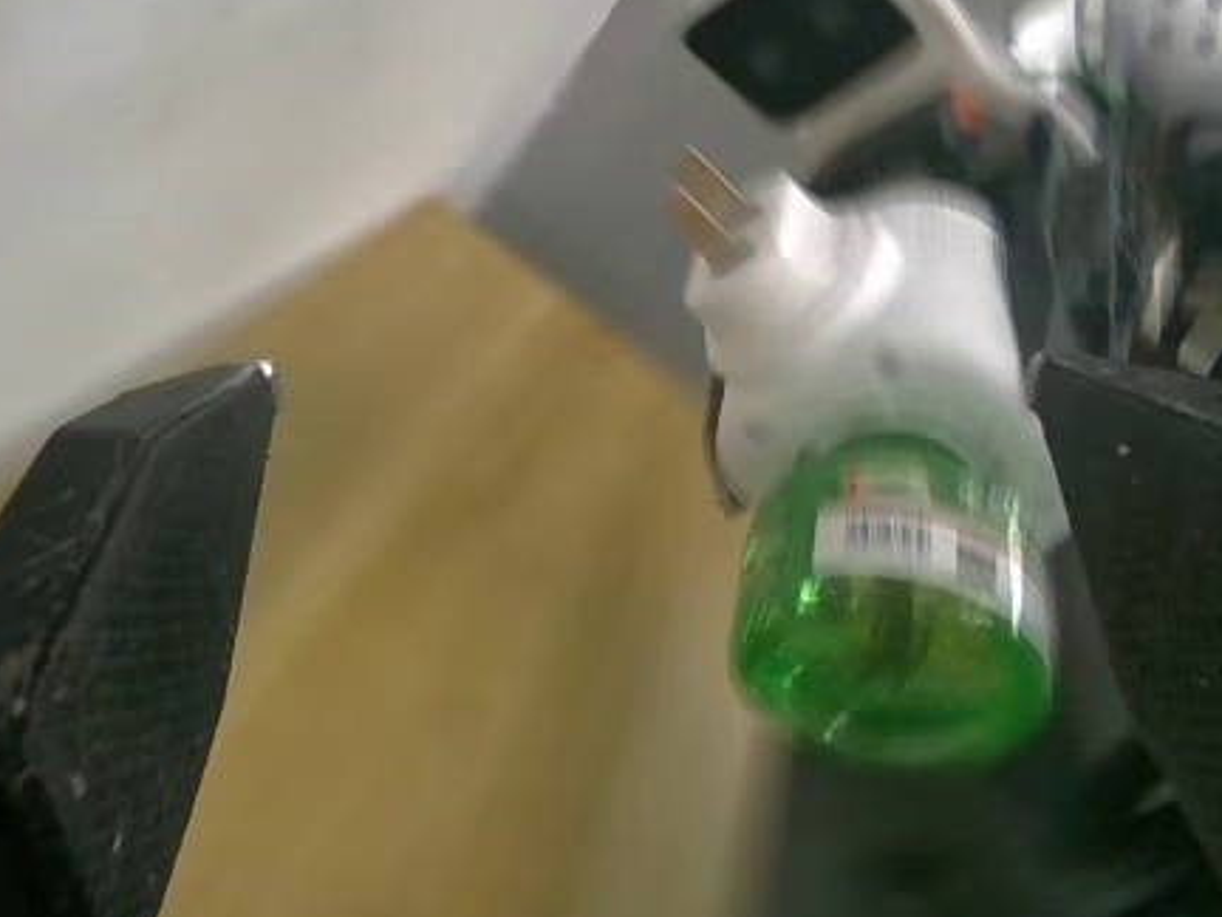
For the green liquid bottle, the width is 1.7 inches.
